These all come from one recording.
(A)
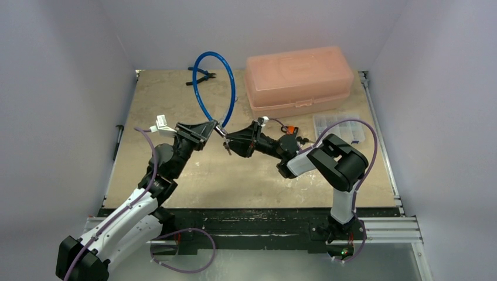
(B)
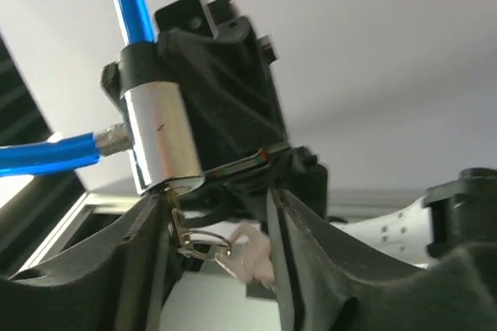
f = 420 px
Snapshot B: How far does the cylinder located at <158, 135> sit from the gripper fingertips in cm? Around 2.8 centimeters.
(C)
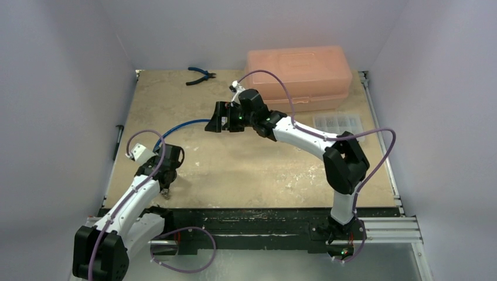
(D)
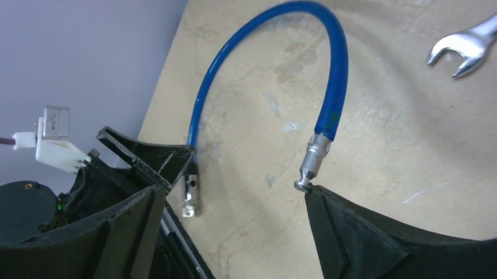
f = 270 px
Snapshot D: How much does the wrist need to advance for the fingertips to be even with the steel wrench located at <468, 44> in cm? Around 11.0 centimeters.
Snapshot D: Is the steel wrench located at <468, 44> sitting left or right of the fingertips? Right.
